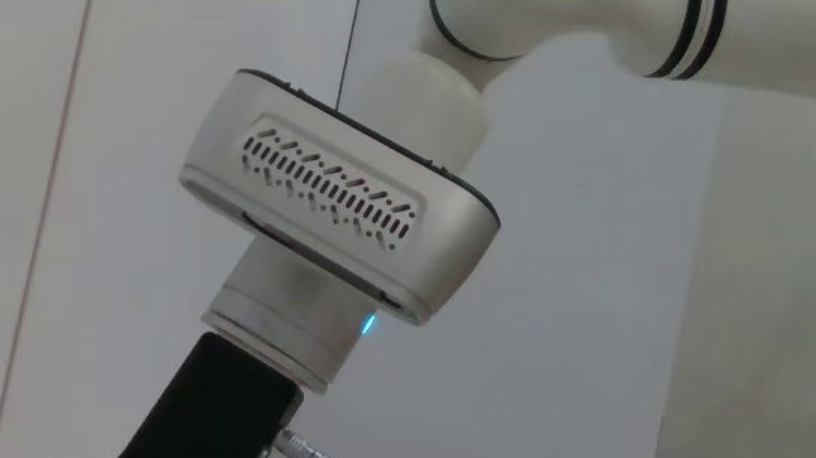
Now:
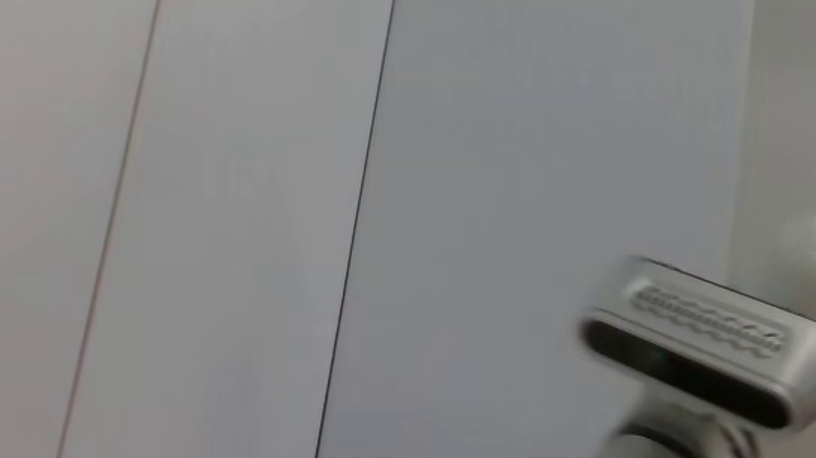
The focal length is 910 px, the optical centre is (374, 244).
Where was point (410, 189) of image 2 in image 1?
[403, 27]
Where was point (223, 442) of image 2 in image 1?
[203, 264]
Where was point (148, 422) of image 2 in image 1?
[126, 234]
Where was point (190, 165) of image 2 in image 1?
out of view
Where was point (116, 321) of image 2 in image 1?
[91, 127]
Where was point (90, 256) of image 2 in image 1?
[63, 57]
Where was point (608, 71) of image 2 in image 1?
out of view
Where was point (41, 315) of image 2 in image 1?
[12, 110]
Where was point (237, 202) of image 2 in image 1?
[220, 22]
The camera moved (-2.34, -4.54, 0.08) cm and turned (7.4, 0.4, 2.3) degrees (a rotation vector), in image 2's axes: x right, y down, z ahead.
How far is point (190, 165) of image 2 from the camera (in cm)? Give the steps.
Same point in image 1: out of view, so can't triangulate
Depth by eye ≈ 73.7 cm
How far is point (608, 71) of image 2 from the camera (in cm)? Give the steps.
Same point in image 1: out of view, so can't triangulate
Depth by eye ≈ 98.6 cm
